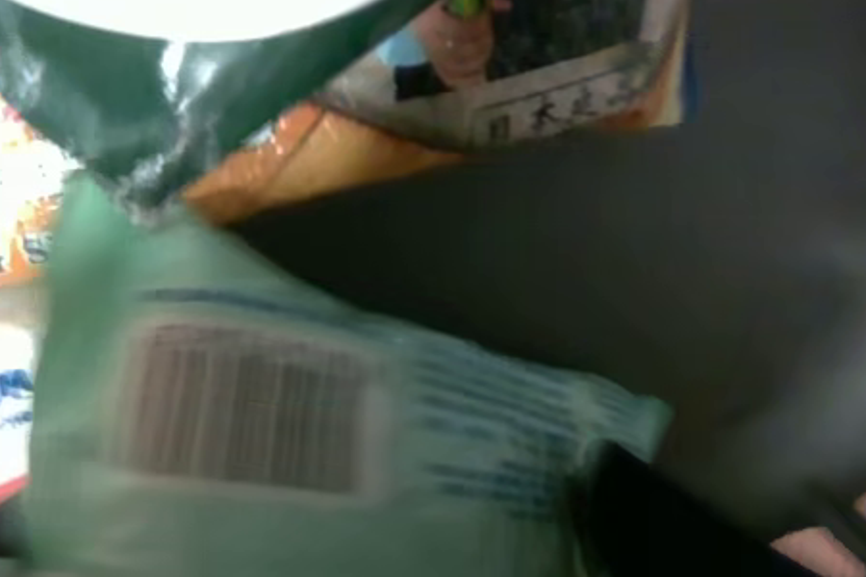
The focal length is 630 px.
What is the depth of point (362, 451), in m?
0.076
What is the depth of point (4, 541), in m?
0.069
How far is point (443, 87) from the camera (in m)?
0.068
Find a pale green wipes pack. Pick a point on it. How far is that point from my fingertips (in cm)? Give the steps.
Where the fingertips would meet: at (338, 476), depth ≈ 9.5 cm
Pale green wipes pack: at (295, 452), depth ≈ 7.3 cm
Forward = object depth - fingertip depth = 7.3 - 9.5 = -2.2 cm
Right of the fingertips ≈ -0.5 cm
Down from the fingertips ≈ -1.1 cm
Total distance = sqrt(forward^2 + right^2 + down^2) = sqrt((-2.2)^2 + (-0.5)^2 + (-1.1)^2) = 2.5 cm
